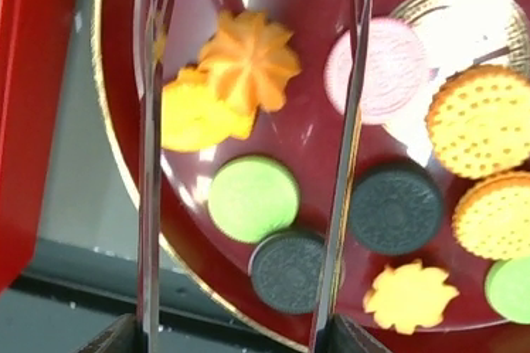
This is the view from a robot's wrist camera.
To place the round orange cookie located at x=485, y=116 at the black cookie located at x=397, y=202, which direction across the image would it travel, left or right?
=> Left
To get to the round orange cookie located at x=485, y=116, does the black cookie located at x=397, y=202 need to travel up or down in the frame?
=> Up
